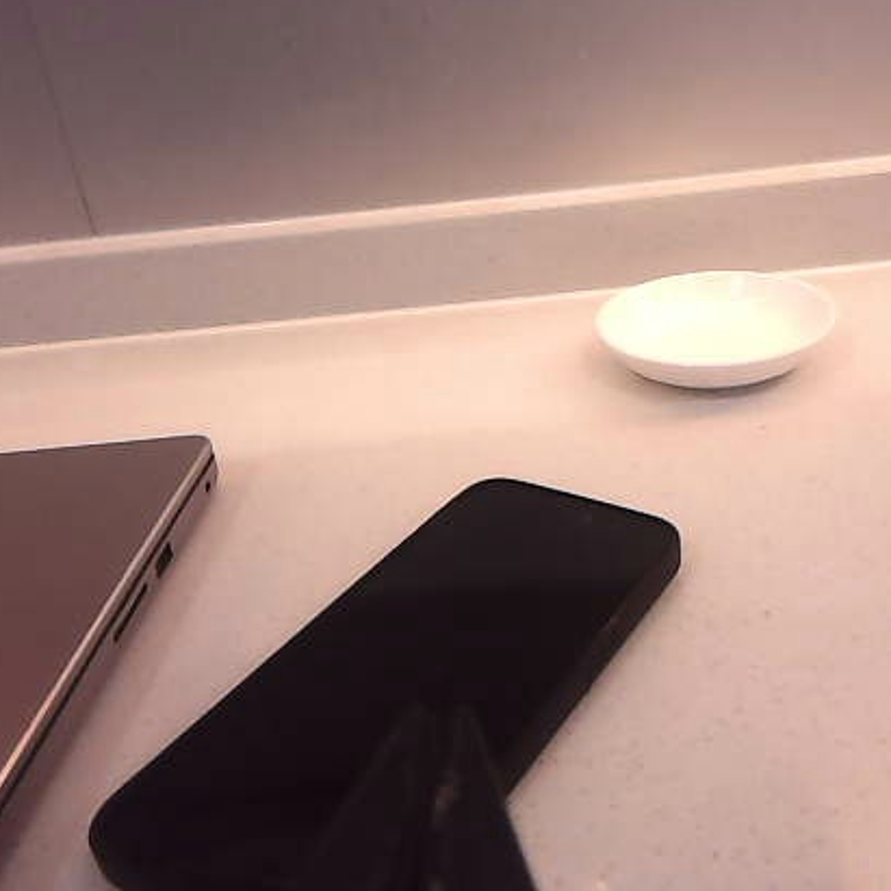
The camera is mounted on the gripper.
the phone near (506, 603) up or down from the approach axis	Down
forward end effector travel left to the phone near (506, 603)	14.0 centimeters
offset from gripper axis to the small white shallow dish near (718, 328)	Right 8.5 centimeters / down 13.5 centimeters
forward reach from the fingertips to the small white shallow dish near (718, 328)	32.7 centimeters
